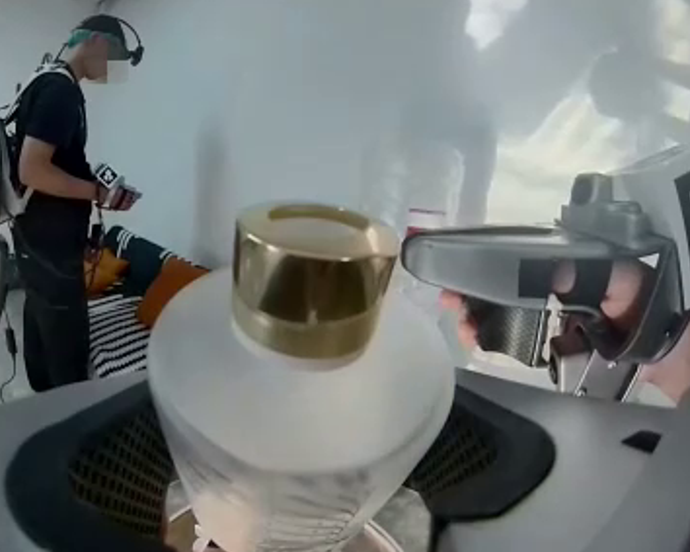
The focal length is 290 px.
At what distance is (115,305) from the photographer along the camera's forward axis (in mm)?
1360

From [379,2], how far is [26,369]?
6.991 feet

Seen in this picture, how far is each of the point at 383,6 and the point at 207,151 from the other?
1046 mm

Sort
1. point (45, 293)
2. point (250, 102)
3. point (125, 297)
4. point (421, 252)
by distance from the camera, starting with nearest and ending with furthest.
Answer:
point (421, 252) → point (45, 293) → point (250, 102) → point (125, 297)

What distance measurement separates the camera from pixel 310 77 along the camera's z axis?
3.218 feet

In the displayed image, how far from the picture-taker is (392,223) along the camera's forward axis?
0.71 metres

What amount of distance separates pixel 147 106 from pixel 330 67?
4.471 ft

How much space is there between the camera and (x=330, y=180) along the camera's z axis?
1064mm

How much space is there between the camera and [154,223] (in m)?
1.60

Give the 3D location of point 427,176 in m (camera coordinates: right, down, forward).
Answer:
(0.207, -0.236, 0.692)

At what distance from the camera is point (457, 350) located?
101.4cm

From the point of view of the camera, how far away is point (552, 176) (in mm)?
767

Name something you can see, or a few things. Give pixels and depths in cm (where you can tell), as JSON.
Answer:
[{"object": "gold cap", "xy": [312, 285]}, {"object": "standing person", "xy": [63, 215], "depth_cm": 67.5}, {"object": "small container", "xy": [301, 410]}]

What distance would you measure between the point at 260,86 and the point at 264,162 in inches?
13.85

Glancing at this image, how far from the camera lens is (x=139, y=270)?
1.61 meters

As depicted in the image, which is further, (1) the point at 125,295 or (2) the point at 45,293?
(1) the point at 125,295

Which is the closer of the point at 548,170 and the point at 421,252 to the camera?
the point at 421,252

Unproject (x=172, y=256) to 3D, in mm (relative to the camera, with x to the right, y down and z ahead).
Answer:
(-999, -89, 1528)
